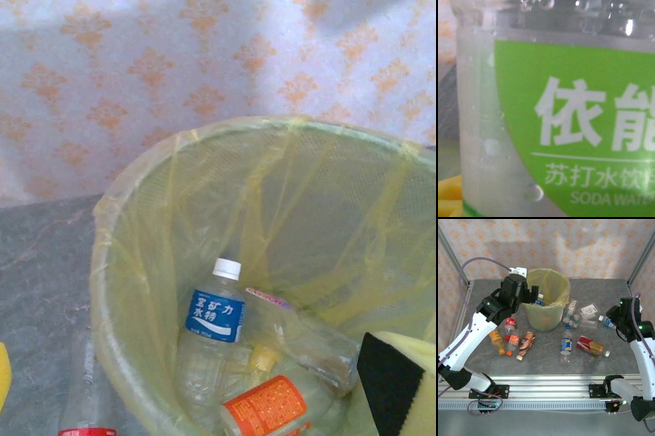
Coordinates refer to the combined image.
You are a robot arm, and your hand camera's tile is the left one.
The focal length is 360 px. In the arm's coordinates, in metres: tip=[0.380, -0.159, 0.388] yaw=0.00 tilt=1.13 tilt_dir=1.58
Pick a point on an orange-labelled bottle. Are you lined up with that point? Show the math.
Orange-labelled bottle: at (268, 404)
Spot straight below the gripper: (188, 419)
Gap right in the picture ≈ 0.078 m
Gap up in the picture ≈ 0.049 m
Picture right, in the arm's axes = (cos(yaw), sin(yaw)) = (cos(0.00), sin(0.00)) = (1.000, 0.000)
Picture up, in the arm's axes = (-sin(yaw), cos(yaw)) = (0.000, 1.000)
Move = gap right · picture right + gap up · picture up = 0.078 · (1.000, 0.000) + 0.049 · (0.000, 1.000) = (0.078, 0.049) m
New position = tip + move = (0.380, -0.159) + (0.078, 0.049) = (0.458, -0.110) m
Length of the move = √(0.078² + 0.049²) = 0.092 m
Lined up (within 0.02 m)? 0.092 ≥ 0.02, so no
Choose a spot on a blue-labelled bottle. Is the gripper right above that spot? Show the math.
Blue-labelled bottle: at (214, 312)
Spot straight below the gripper: (188, 419)
Gap right in the picture ≈ 0.027 m
Gap up in the picture ≈ 0.133 m
Picture right, in the arm's axes = (cos(yaw), sin(yaw)) = (cos(0.00), sin(0.00)) = (1.000, 0.000)
Picture up, in the arm's axes = (-sin(yaw), cos(yaw)) = (0.000, 1.000)
Move = gap right · picture right + gap up · picture up = 0.027 · (1.000, 0.000) + 0.133 · (0.000, 1.000) = (0.027, 0.133) m
New position = tip + move = (0.380, -0.159) + (0.027, 0.133) = (0.407, -0.026) m
Length of the move = √(0.027² + 0.133²) = 0.136 m
Lined up (within 0.02 m)? 0.136 ≥ 0.02, so no
